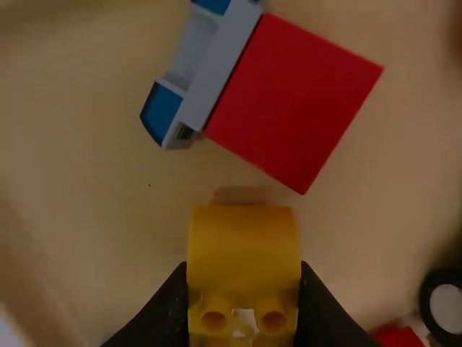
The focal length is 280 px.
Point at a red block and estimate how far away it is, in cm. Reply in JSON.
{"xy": [297, 90], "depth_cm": 6.5}
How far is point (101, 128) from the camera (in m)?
0.092
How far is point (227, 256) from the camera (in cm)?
7.8
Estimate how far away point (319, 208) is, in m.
0.106
